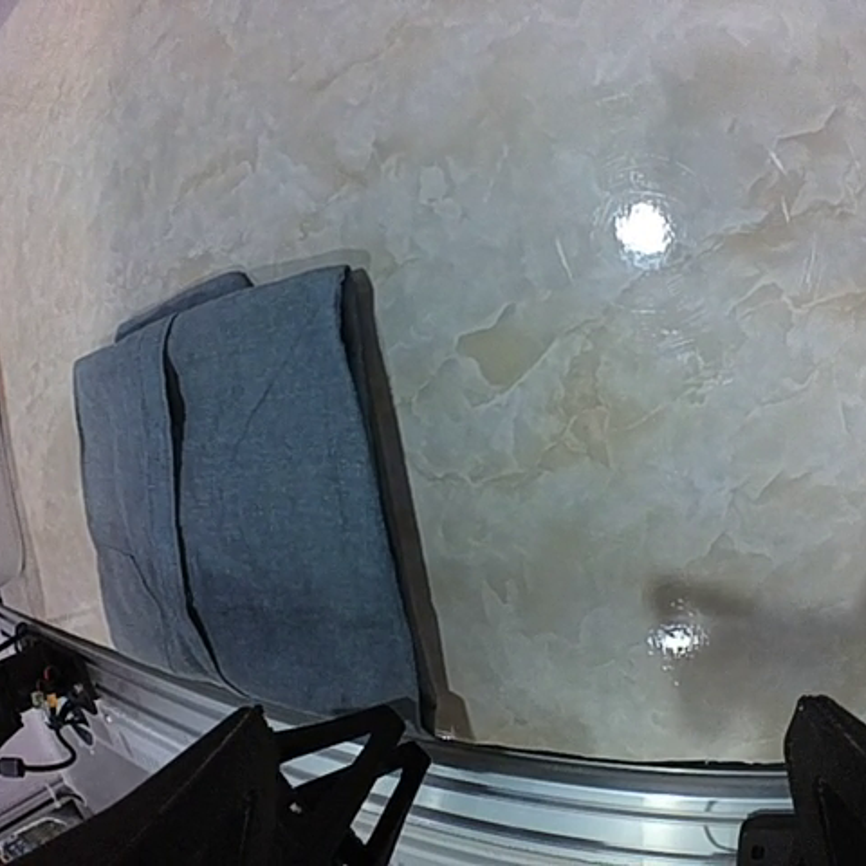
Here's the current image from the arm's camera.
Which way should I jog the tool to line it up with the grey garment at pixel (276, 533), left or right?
left
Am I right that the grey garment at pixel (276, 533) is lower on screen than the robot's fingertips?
no
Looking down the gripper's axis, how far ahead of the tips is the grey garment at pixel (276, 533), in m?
0.168 m
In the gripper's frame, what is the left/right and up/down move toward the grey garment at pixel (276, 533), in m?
left: 0.119 m, down: 0.072 m
